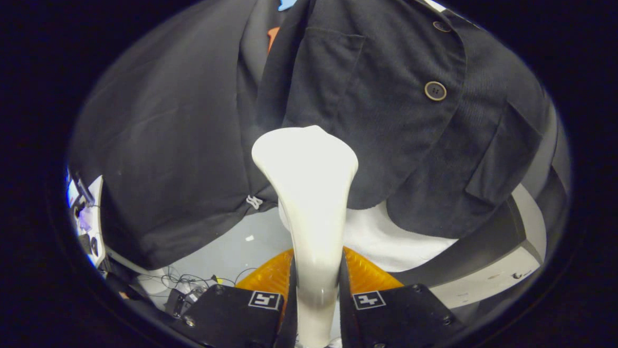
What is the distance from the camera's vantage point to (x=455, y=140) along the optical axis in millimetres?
121

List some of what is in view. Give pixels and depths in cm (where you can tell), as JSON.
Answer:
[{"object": "dark buttoned jacket", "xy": [380, 104], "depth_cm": 14.4}, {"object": "patch pocket", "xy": [498, 157]}, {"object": "white form", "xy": [396, 242]}, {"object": "button", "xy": [435, 91], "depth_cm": 10.6}, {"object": "garment steamer", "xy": [307, 199]}]

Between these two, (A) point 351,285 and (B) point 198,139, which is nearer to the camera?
(A) point 351,285

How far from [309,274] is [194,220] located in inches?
47.93

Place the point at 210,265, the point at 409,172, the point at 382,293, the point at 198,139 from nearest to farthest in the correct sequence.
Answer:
the point at 382,293 < the point at 409,172 < the point at 198,139 < the point at 210,265

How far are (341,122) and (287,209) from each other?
4.59 inches

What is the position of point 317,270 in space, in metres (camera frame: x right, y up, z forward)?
(0.005, -0.077, 0.101)

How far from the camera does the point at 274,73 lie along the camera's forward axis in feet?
0.605

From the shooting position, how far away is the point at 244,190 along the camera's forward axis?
45.60 inches

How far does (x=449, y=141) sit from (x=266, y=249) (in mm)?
1239

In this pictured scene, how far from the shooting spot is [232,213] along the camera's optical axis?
1206 mm

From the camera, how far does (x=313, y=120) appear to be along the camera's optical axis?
0.185 meters

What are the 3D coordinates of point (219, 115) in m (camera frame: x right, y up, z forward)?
(-0.441, 0.328, 0.704)

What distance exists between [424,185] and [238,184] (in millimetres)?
1113

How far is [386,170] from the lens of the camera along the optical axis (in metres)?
0.168

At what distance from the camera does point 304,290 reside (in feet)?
0.308

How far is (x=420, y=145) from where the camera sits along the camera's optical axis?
139 millimetres

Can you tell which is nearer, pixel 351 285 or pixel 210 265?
pixel 351 285
